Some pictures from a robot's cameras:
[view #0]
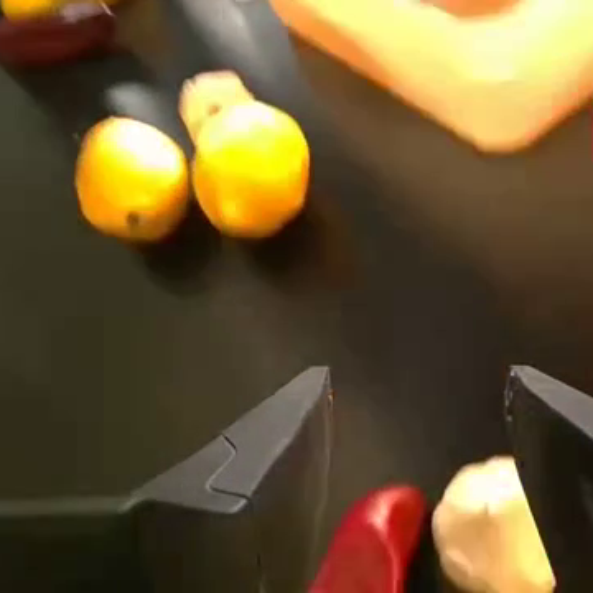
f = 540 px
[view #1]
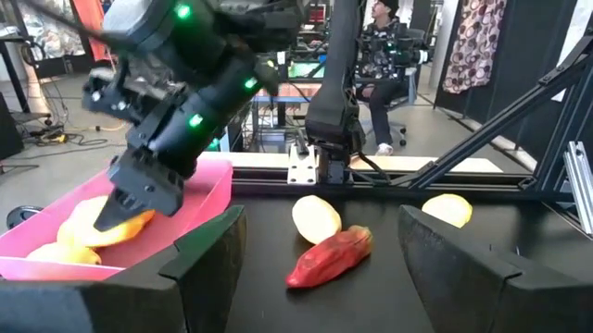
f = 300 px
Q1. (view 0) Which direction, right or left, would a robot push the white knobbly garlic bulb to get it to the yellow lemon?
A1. left

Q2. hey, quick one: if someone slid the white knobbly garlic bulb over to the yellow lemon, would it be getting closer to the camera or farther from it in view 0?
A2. farther

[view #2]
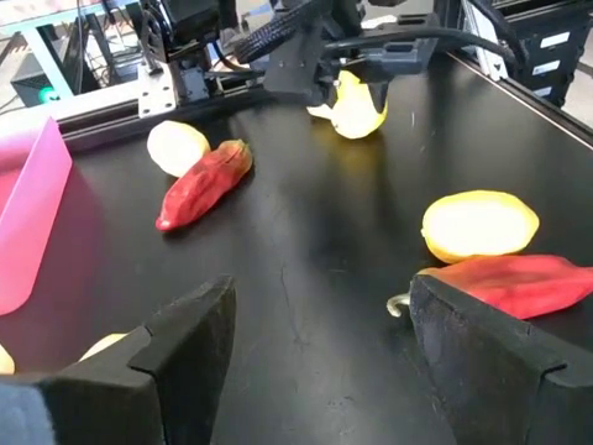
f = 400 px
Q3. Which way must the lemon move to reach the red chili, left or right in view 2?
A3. left

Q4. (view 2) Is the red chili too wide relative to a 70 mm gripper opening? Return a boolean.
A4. false

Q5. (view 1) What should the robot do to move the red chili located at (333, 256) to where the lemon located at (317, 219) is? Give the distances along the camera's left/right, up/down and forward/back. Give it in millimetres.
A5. left 15 / up 34 / forward 49

